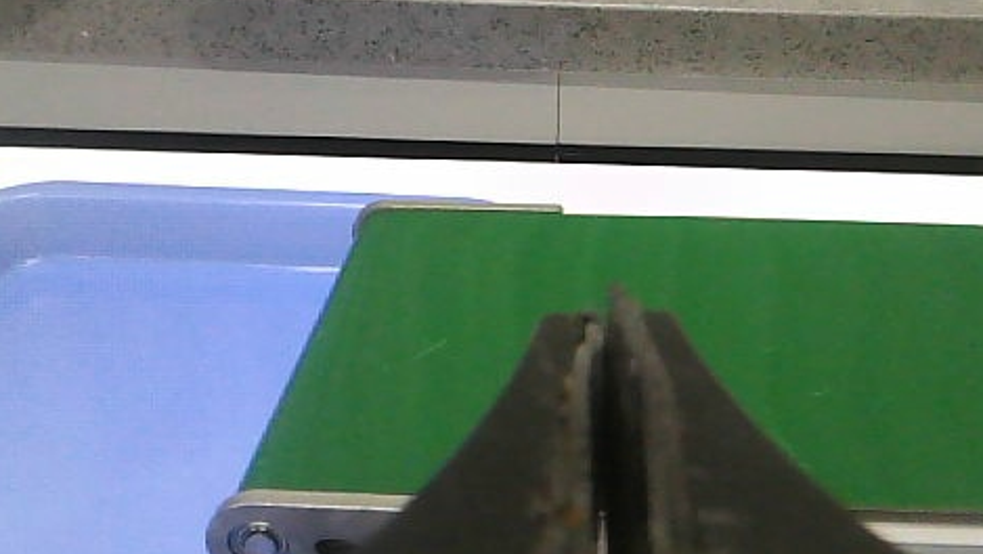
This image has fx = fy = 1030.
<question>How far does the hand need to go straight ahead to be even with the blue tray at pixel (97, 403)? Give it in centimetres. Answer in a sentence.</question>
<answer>Depth-wise, along the approach, the blue tray at pixel (97, 403) lies in front of the fingers by 23.3 cm.</answer>
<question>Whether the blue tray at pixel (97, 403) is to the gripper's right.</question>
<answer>No.</answer>
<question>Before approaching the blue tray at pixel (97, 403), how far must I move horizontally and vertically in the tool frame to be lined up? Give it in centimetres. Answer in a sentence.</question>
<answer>To center the blue tray at pixel (97, 403) on the tool axis, the gripper moves 18.1 cm left and 15.1 cm down.</answer>
